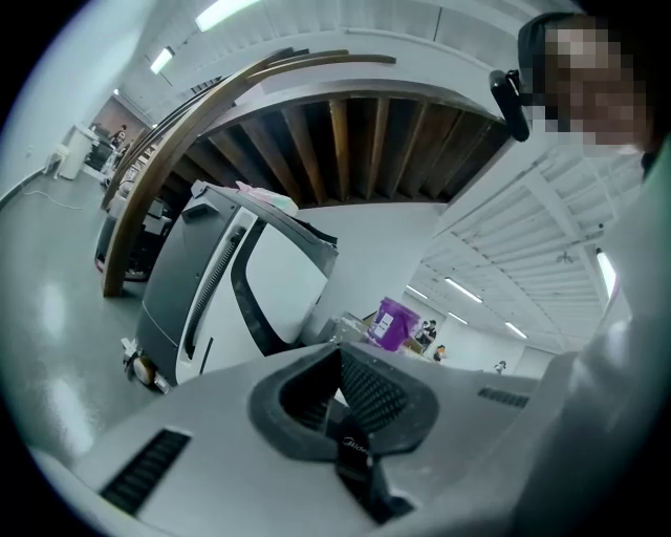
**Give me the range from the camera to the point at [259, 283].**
about 46.7 cm

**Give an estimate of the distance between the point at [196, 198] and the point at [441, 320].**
about 677.8 cm

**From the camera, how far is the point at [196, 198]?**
about 44.0 cm

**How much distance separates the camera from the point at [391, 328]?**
about 51.7 cm

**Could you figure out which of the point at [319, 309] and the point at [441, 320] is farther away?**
the point at [441, 320]

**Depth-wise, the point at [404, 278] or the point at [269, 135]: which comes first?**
the point at [269, 135]

